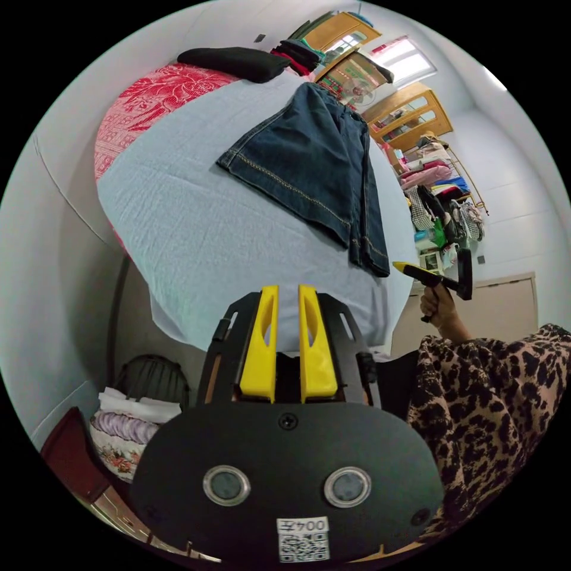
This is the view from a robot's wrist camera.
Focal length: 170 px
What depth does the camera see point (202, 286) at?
183 mm
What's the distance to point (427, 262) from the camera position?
1630 mm
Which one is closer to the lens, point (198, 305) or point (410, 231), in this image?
point (198, 305)
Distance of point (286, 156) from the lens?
265 mm
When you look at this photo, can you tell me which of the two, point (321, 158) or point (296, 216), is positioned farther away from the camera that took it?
point (321, 158)
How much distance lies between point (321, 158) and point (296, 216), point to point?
196 mm
